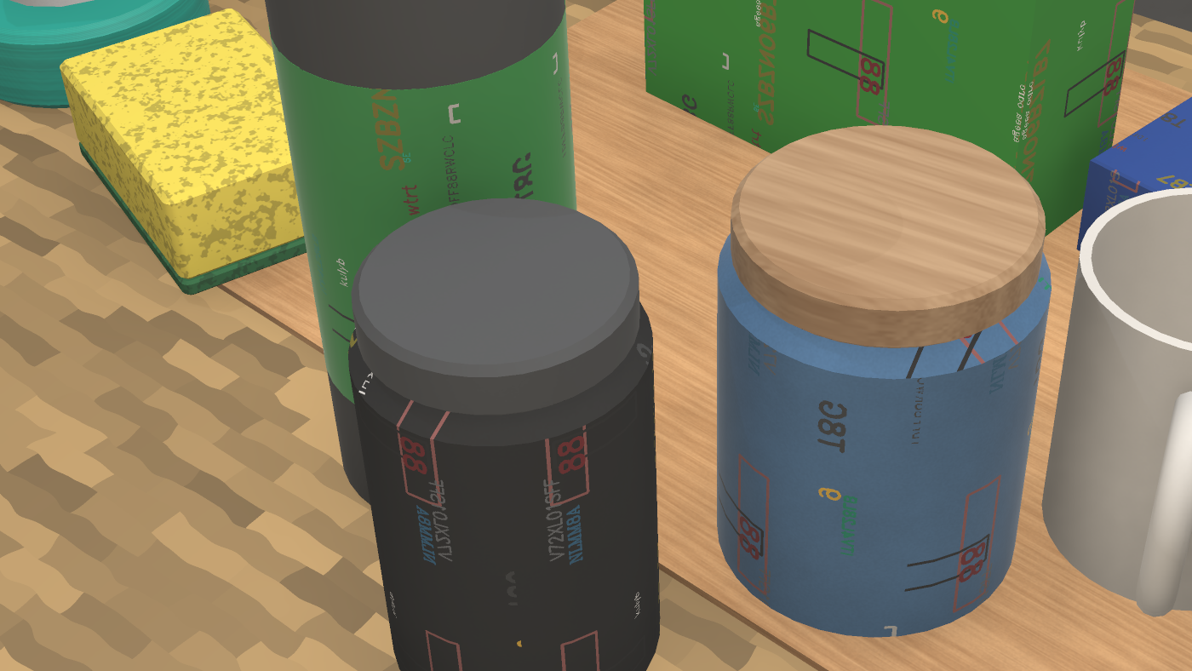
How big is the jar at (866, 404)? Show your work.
Actual span ≈ 13.5 cm
Endpoints: (834, 632), (906, 127)
Span in the image = √((906 - 834)² + (632 - 127)²) = 510 px
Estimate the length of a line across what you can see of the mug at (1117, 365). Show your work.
Actual span ≈ 10.7 cm
Endpoints: (1117, 204), (1117, 593)
Span in the image = 593 - 204 = 389 px
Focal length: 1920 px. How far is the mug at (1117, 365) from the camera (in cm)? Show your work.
Depth = focal length · actual span / span in the image = 1920 · 10.7 / 389 = 52.8 cm
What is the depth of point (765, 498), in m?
0.50
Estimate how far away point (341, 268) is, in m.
0.51
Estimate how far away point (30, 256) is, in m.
0.67
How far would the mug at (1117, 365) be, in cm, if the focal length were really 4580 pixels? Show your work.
Depth = focal length · actual span / span in the image = 4580 · 10.7 / 389 = 126.0 cm
